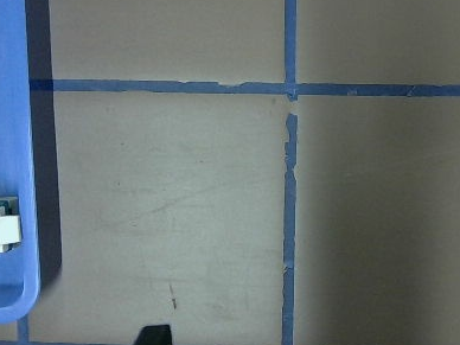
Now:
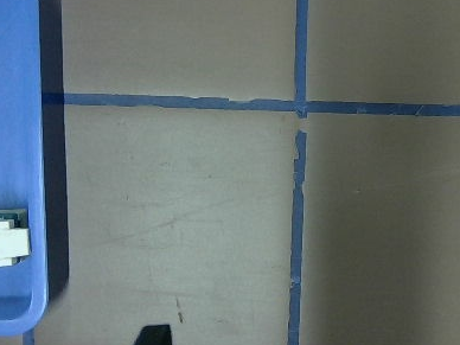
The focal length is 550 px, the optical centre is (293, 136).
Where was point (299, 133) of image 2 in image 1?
[290, 116]
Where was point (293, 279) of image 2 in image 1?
[286, 263]
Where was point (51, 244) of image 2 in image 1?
[43, 232]
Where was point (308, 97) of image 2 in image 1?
[299, 80]
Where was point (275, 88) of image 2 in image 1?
[265, 71]
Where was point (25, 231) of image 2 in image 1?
[16, 218]
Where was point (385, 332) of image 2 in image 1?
[380, 316]
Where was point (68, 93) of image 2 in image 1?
[56, 79]
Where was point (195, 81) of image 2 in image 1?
[184, 65]
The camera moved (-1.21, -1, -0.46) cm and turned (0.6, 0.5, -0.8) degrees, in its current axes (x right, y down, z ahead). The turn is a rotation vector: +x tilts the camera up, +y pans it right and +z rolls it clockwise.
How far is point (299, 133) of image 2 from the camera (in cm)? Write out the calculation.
In image 1: (290, 116)
Lens distortion: small
With the camera's turn undone = (290, 116) rotated by (-0.6, -0.5, 0.8) degrees = (285, 122)
Shift in x = 285 − 299 = -14 px
Pixels from centre = 285 − 293 = -8 px
Depth = (focal length × move right − pixels from centre × move ahead) ÷ shift = (550 × (-1.21) − (-8) × (-0.46)) ÷ (-14) = (-665.5 − 3.68) ÷ (-14) = -669.18 ÷ (-14) = 47.8 cm
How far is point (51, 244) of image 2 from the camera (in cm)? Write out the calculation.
In image 1: (43, 232)
Lens distortion: small
With the camera's turn undone = (43, 232) rotated by (-0.6, -0.5, 0.8) degrees = (35, 235)
Shift in x = 35 − 51 = -16 px
Pixels from centre = 35 − 293 = -258 px
Depth = (focal length × move right − pixels from centre × move ahead) ÷ shift = (550 × (-1.21) − (-258) × (-0.46)) ÷ (-16) = (-665.5 − 118.68) ÷ (-16) = -784.18 ÷ (-16) = 49.0 cm
